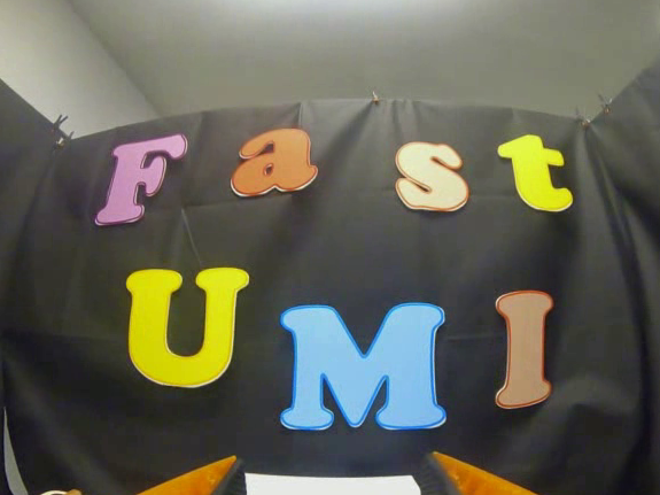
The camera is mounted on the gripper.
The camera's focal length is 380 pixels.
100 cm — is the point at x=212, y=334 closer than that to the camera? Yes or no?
Yes
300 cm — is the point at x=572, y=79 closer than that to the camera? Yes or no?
Yes
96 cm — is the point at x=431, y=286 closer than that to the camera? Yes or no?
Yes
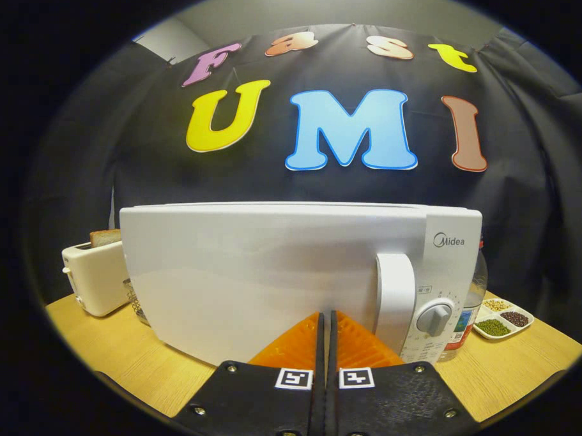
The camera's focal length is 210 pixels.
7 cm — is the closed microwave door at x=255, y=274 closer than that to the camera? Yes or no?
No
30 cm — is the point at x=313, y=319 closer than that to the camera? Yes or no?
Yes
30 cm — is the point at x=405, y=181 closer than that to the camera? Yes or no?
No
